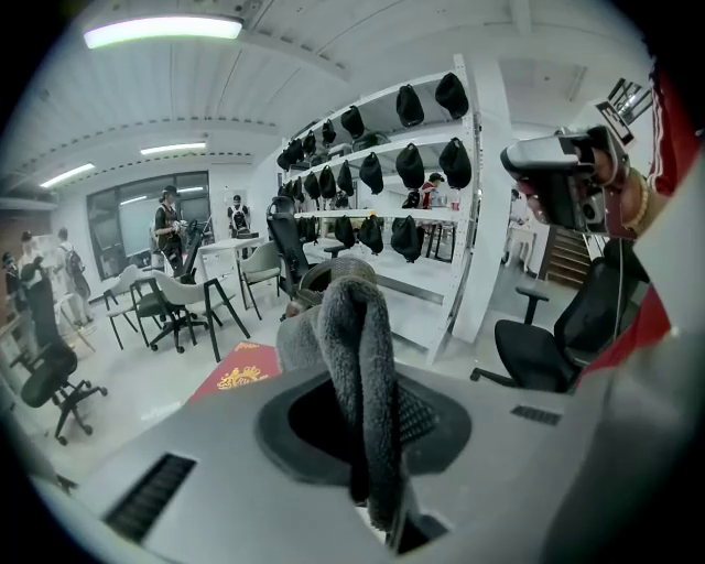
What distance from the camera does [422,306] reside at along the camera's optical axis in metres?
1.528

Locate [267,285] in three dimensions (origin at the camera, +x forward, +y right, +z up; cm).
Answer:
(239.3, -137.3, -9.6)

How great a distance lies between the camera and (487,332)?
4.367 ft

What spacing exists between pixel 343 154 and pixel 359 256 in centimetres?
95.4

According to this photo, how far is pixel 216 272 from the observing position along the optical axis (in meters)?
2.803

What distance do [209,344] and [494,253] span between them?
2.471 m

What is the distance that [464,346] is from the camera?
1.213m

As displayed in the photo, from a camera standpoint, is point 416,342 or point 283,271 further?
point 283,271

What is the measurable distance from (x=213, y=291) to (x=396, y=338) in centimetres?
158.5

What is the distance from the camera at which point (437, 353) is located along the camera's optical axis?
3.884ft

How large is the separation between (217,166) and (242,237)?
10.260ft

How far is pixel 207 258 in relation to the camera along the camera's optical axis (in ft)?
11.259

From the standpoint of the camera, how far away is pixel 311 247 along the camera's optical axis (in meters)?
1.671

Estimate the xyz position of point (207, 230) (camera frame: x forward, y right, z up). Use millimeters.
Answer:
(3440, -3926, 1303)

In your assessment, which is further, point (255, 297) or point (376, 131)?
point (255, 297)

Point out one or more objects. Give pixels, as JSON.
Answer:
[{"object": "grey cloth", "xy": [358, 331]}]

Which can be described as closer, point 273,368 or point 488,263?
point 273,368

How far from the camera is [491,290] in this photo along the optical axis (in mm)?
1046
